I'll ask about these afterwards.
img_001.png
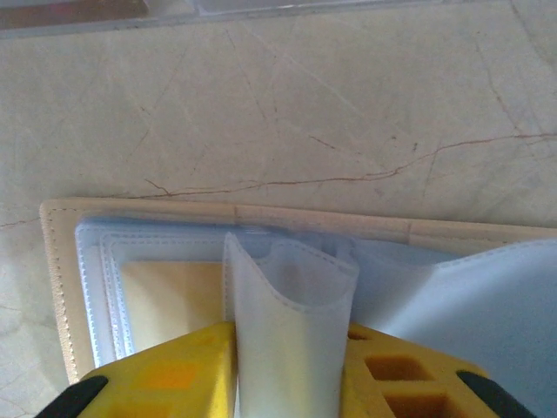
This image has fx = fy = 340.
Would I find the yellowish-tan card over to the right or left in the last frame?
left
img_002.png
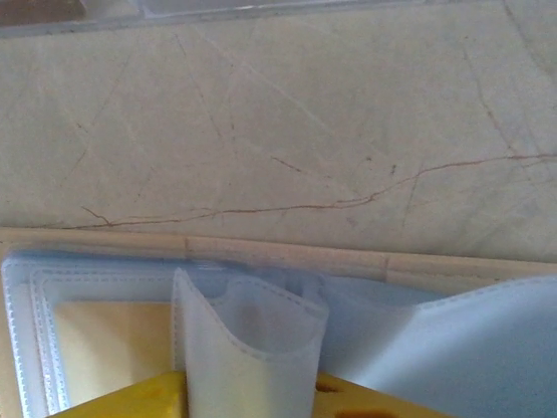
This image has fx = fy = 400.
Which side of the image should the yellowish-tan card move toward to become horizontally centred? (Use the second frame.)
right
